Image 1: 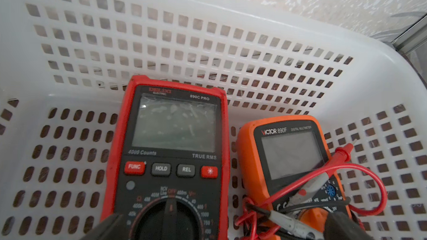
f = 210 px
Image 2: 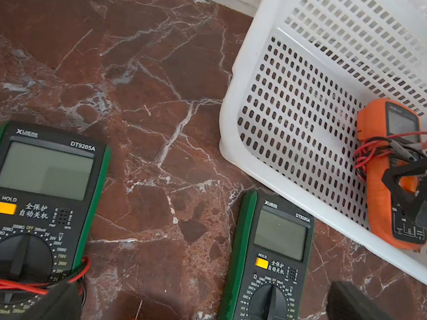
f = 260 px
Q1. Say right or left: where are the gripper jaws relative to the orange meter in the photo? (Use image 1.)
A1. Left.

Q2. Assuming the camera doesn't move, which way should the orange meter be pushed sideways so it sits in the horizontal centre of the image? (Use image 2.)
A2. Left.

